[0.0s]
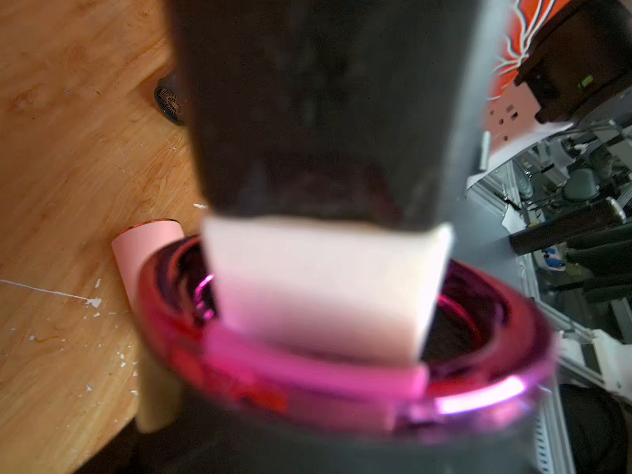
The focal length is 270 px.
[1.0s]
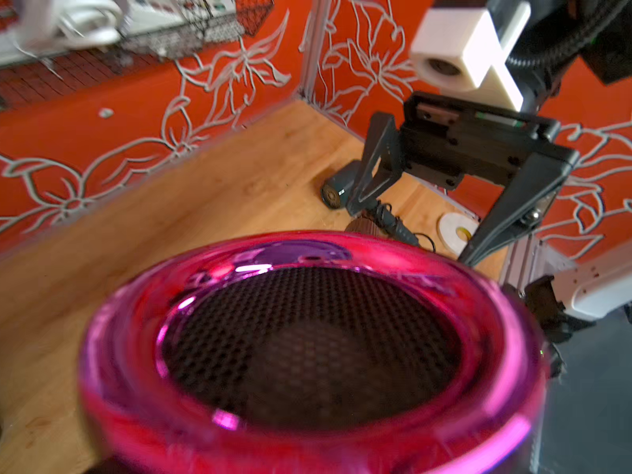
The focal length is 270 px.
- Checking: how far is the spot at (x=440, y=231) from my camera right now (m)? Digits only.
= 0.651
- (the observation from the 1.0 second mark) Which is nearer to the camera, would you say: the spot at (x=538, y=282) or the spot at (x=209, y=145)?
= spot at (x=538, y=282)
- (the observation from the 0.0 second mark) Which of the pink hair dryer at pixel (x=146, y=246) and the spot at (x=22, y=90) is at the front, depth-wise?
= pink hair dryer at pixel (x=146, y=246)
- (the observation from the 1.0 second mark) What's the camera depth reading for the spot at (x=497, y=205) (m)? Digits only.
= 0.164
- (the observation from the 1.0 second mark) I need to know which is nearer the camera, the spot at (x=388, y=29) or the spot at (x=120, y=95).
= spot at (x=120, y=95)
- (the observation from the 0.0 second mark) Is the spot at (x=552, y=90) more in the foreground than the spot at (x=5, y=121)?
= yes
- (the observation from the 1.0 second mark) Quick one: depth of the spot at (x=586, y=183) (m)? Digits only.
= 0.605
